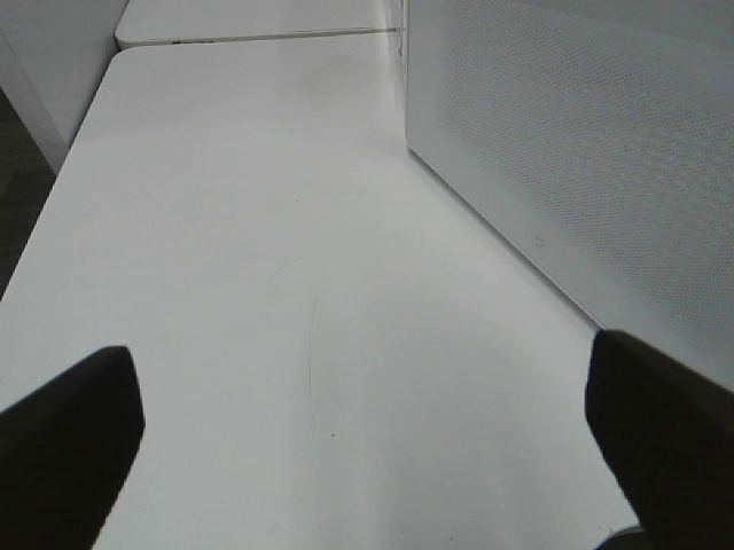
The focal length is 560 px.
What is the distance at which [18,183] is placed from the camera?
61.51 inches

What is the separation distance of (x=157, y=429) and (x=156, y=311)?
9.9cm

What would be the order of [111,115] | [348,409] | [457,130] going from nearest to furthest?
[348,409], [457,130], [111,115]

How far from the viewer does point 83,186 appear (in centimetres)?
54.5

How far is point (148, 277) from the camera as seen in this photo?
0.469m

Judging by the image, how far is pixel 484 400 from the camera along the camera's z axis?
0.385 m

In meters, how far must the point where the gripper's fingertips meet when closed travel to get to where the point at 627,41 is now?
0.252

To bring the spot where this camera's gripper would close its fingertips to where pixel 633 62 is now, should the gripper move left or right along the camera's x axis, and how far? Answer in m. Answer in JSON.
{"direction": "right", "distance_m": 0.136}

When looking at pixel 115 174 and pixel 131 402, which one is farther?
pixel 115 174

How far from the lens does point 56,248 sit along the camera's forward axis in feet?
1.624

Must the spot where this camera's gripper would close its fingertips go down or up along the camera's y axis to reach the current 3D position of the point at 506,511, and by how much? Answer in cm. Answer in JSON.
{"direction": "down", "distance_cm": 12.4}

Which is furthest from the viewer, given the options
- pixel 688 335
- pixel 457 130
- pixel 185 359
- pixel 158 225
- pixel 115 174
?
pixel 115 174

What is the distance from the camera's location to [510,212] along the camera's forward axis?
0.442 metres

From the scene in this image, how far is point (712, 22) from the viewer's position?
0.808ft

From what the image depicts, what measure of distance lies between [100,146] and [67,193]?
6.9 cm

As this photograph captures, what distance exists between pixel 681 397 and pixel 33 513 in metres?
0.101

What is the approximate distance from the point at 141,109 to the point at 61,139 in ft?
0.288

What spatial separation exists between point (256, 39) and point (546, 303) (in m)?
0.487

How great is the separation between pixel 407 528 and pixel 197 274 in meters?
0.255

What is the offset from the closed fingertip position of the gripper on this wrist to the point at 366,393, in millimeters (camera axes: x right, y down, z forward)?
(1, 68, 272)

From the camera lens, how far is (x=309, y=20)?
722 mm

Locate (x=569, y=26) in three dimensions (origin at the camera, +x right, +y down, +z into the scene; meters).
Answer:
(0.113, -0.123, 0.314)

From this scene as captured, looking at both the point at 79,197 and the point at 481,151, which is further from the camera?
the point at 79,197

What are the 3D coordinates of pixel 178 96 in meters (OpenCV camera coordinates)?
(-0.207, -0.170, 0.631)

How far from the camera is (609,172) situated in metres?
0.334

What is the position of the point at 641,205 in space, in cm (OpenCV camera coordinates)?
(15.7, -2.5, 32.4)

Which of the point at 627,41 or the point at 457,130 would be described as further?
the point at 457,130
